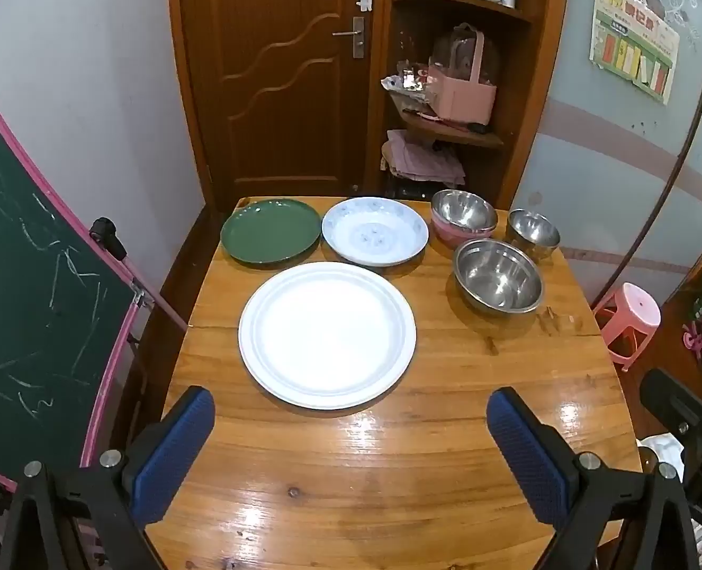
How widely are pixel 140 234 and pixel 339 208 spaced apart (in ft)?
2.997

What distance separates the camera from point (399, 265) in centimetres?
52.1

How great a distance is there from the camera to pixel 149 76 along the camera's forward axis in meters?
0.891

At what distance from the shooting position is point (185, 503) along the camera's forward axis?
266 millimetres

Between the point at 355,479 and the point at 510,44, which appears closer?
the point at 355,479

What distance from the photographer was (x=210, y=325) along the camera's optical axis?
1.415ft

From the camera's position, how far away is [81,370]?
43.2 centimetres

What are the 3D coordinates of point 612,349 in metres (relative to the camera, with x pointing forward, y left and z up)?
(1.173, -1.262, -0.293)

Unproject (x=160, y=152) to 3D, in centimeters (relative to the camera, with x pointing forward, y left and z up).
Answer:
(110.7, 79.0, 56.2)

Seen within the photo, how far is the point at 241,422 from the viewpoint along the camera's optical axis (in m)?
0.341

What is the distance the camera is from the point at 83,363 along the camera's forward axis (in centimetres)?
44.1

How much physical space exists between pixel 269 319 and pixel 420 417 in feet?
0.766

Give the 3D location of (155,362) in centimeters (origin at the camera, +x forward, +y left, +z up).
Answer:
(108.5, 76.7, -29.7)

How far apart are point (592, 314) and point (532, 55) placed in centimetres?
66.0

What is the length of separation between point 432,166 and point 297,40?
78.5 cm

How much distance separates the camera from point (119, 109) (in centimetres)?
78.2

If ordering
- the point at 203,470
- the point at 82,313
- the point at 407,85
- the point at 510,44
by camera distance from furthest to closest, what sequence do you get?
the point at 407,85, the point at 510,44, the point at 82,313, the point at 203,470

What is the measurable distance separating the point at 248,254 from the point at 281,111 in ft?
3.635

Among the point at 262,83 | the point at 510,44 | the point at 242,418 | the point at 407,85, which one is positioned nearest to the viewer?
the point at 242,418

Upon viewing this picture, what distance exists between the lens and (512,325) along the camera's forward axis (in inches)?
17.57

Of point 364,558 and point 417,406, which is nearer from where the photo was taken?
point 364,558

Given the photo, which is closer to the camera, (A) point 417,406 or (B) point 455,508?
(B) point 455,508

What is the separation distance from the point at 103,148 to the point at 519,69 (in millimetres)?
1264
